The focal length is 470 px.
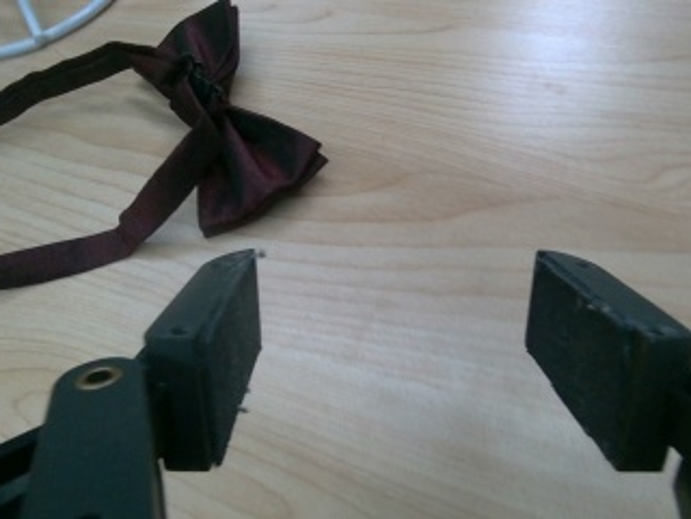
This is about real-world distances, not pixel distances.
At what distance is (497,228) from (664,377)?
11.4 cm

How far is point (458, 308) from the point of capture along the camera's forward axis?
0.537 ft

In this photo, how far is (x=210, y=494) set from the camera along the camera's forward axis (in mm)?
144

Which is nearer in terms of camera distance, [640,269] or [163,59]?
[640,269]

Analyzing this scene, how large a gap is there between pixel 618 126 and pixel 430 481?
0.16 m

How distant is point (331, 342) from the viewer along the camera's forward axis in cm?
16.3

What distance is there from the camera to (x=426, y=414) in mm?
148

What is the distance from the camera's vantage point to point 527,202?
0.594 feet

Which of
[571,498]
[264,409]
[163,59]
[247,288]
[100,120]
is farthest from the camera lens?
[100,120]

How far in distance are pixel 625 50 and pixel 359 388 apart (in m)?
0.20

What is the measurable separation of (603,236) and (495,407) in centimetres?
7.7

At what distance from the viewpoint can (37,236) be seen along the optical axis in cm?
19.9

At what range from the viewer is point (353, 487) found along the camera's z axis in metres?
0.14

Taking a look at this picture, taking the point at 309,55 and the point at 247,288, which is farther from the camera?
the point at 309,55

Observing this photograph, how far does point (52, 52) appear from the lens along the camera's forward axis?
10.17 inches

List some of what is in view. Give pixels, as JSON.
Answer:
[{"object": "bow tie", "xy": [225, 152]}]

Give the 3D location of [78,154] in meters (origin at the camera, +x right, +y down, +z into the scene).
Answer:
(-0.123, -0.048, 0.219)

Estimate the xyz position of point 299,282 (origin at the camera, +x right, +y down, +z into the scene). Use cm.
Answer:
(-1.7, 0.8, 17.5)
